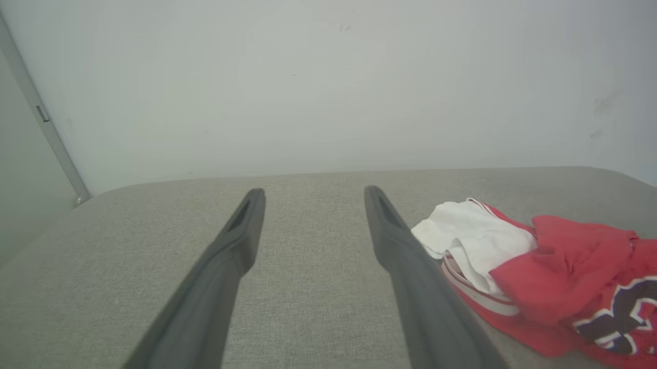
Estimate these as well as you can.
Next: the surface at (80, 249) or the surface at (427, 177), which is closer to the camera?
The surface at (80, 249).
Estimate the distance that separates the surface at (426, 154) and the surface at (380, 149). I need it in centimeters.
About 12.7 centimeters.
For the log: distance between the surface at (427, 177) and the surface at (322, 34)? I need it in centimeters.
About 35.3 centimeters.
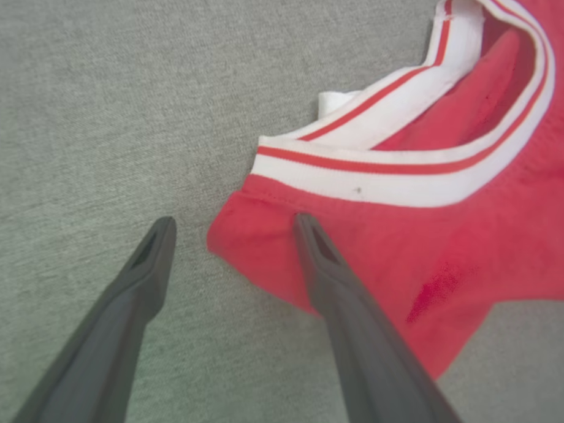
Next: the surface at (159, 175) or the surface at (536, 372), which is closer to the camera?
The surface at (159, 175).
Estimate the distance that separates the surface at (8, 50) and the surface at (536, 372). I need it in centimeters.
About 29.8 centimeters.
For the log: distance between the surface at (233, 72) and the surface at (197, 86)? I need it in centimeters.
About 1.9 centimeters.
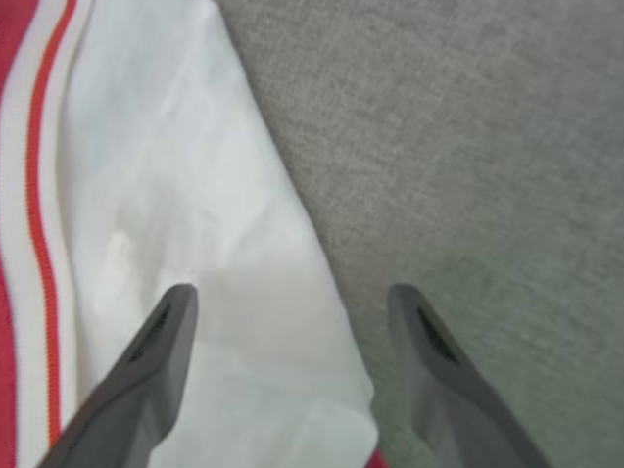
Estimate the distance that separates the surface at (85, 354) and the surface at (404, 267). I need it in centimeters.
About 7.8 centimeters.
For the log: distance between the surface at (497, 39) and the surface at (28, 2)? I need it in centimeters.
About 11.2 centimeters.
